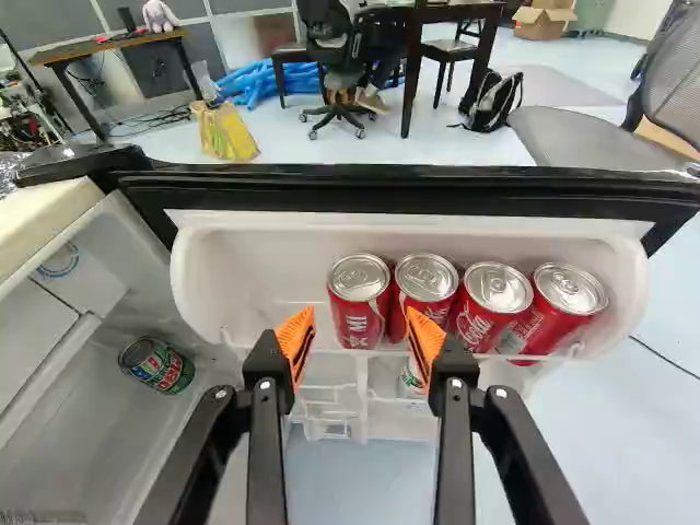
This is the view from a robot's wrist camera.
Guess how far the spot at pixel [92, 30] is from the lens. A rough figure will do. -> 201 centimeters
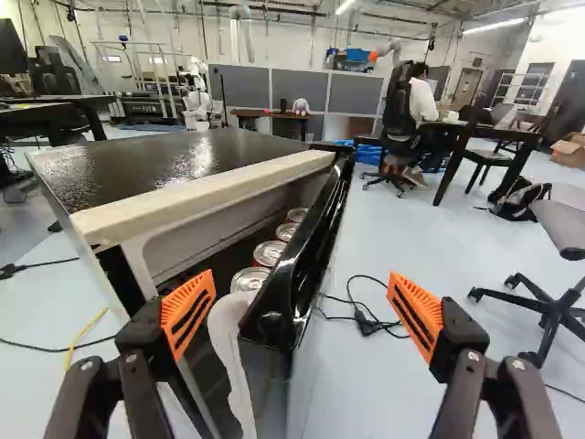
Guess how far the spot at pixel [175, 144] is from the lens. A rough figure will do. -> 44 centimeters
